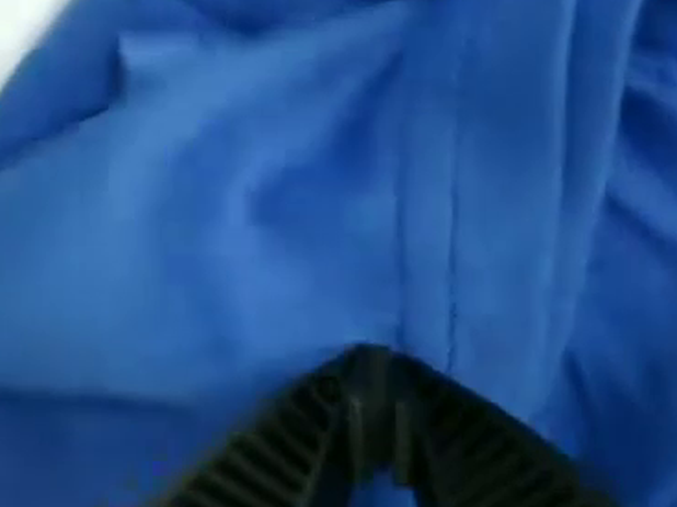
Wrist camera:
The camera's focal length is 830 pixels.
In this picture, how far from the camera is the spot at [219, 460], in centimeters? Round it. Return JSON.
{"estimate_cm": 10}

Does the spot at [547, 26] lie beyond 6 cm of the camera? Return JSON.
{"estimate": true}

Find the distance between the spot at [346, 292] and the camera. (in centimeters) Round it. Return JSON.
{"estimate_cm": 12}

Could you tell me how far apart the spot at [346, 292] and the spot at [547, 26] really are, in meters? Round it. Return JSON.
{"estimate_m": 0.05}

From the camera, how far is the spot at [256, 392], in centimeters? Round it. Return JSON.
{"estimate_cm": 13}

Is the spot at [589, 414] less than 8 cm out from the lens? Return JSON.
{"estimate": false}

